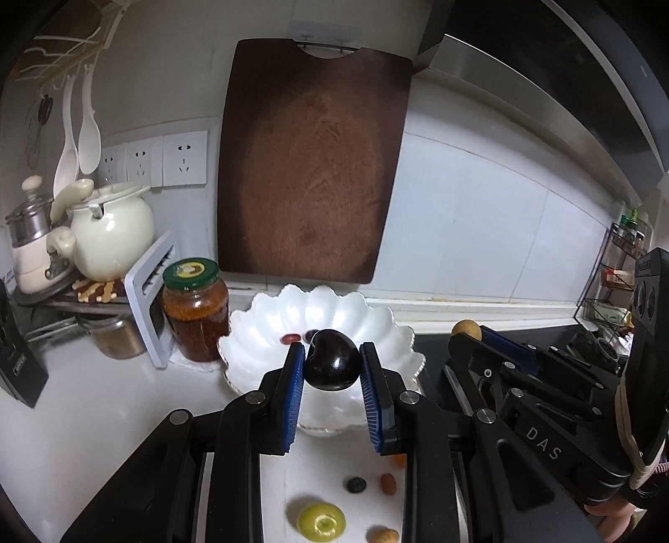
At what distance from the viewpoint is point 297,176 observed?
352 mm

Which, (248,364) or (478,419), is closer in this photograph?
(478,419)

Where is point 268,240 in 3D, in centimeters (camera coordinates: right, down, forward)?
(-10.1, -6.8, 39.8)

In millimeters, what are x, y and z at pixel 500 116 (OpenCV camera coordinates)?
(319, -316, 328)

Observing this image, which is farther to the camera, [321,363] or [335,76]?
[335,76]

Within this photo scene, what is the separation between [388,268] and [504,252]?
286 mm

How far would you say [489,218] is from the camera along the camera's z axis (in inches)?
17.27

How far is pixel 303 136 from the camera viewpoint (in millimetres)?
323

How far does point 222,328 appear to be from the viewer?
1.132ft

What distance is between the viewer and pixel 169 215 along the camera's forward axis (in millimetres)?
383

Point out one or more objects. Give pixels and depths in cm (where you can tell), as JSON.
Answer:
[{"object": "white rack", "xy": [149, 292], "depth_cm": 28.4}, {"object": "green fruit", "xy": [320, 521]}, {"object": "green lid", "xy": [191, 274], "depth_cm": 30.7}, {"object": "brown cutting board", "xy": [314, 158], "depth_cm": 34.1}, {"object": "small dark berry", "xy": [356, 484], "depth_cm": 22.1}, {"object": "reddish date", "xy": [387, 483], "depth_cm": 22.4}]

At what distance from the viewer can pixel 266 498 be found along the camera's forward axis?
202mm

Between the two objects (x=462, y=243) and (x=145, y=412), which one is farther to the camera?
(x=462, y=243)

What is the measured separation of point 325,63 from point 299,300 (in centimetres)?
39.7

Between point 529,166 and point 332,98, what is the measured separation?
0.42 metres

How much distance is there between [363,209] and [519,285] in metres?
0.48

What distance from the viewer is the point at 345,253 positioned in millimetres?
418

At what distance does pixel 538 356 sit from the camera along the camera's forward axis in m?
0.13
